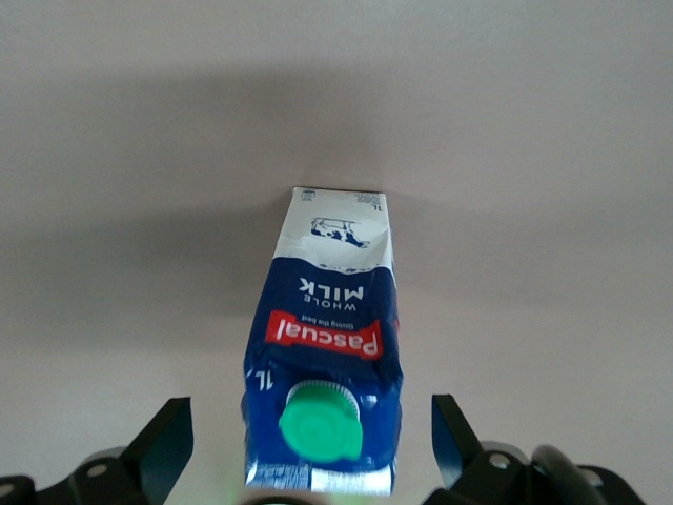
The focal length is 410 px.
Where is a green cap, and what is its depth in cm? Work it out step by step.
Pixel: (319, 423)
Endpoints: (320, 381), (320, 462)
Apparent size = 462 - 381 = 81 px
True size ~ 3.4 cm
Depth = focal length * true size / apparent size = 410 * 3.4 / 81 = 17.2 cm
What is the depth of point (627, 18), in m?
0.268
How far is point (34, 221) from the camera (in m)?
0.341
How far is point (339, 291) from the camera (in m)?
0.213
